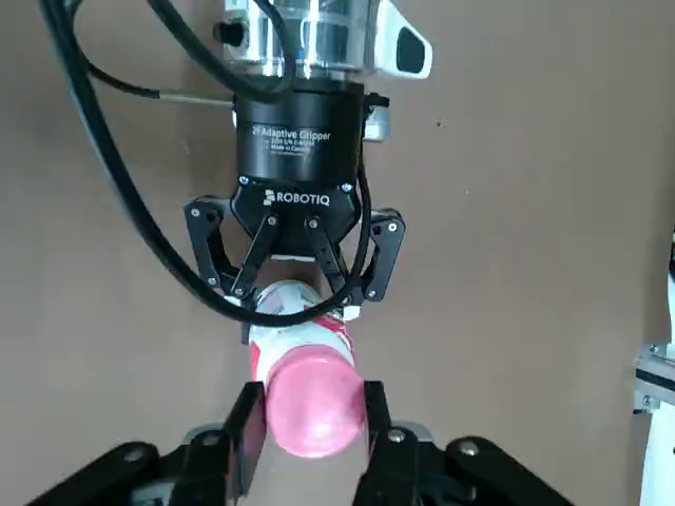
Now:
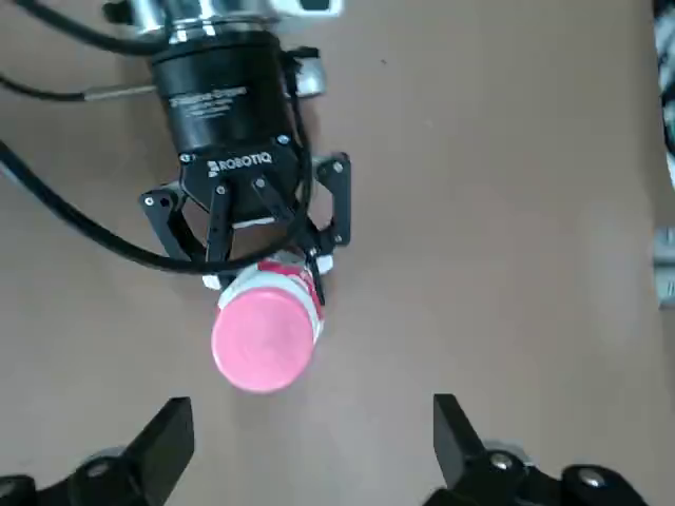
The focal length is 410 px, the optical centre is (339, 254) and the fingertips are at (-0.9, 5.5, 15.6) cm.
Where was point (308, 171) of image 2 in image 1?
[366, 226]
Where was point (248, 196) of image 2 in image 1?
[295, 232]
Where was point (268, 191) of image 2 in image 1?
[318, 233]
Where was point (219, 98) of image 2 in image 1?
[303, 139]
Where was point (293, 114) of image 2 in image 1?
[358, 161]
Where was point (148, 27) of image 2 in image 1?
[249, 56]
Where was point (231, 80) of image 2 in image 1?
[318, 125]
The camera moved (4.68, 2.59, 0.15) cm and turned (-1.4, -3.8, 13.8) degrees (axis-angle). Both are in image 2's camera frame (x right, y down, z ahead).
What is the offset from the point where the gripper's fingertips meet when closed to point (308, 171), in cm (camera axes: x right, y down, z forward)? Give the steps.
Same point in image 1: (366, 226)
Lens distortion: small
With the camera's turn undone = (366, 226) rotated by (1.4, 3.8, -13.8) degrees = (385, 207)
Shift in x = 385 - 308 = 77 px
Pixels from centre = 385 - 339 = 46 px
Depth = (focal length * move right - pixels from centre * move ahead) / shift = (410 * 4.68 - 46 * 0.15) / 77 = (1918.8 - 6.9) / 77 = 1911.9 / 77 = 24.8 cm
Right of the camera = (x - centre x) * depth / focal length = (308 - 339) * 24.8 / 410 = -1.9 cm
Down from the camera = (y - centre y) * depth / focal length = (171 - 254) * 24.8 / 410 = -5.0 cm
Offset = (right, down, depth) - fingertips = (-1.9, -5.0, 24.8) - (-0.9, 5.5, 15.6) = (-1.0, -10.5, 9.2) cm
If I closed now, would that point be between the fingertips? no
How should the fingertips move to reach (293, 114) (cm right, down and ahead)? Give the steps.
Same point in image 1: (358, 161)
Lens distortion: small
With the camera's turn undone = (358, 161) rotated by (1.4, 3.8, -13.8) degrees = (361, 145)
Shift in x = 361 - 293 = 68 px
Pixels from centre = 361 - 339 = 22 px
Depth = (focal length * move right - pixels from centre * move ahead) / shift = (410 * 4.68 - 22 * 0.15) / 68 = (1918.8 - 3.3) / 68 = 1915.5 / 68 = 28.2 cm
Right of the camera = (x - centre x) * depth / focal length = (293 - 339) * 28.2 / 410 = -3.2 cm
Down from the camera = (y - centre y) * depth / focal length = (114 - 254) * 28.2 / 410 = -9.6 cm
Offset = (right, down, depth) - fingertips = (-3.2, -9.6, 28.2) - (-0.9, 5.5, 15.6) = (-2.3, -15.1, 12.6) cm
If I closed now, would that point be between the fingertips? no
